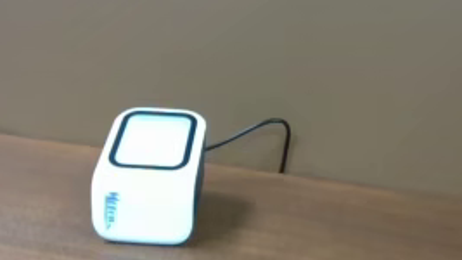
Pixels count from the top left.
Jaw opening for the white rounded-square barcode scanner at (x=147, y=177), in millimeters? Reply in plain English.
For the white rounded-square barcode scanner at (x=147, y=177), the width is 93 millimeters.

